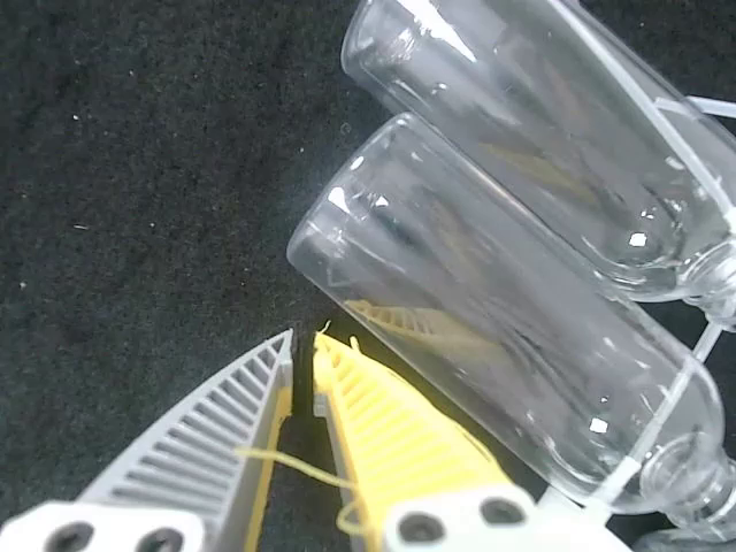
range the spot at [510, 297] to the bottle at [506, 346] (cm) = 1.2
depth to the bottle at [506, 346] (cm) = 13.0
sensor-to-spot at [73, 460] distance (cm) = 13.5
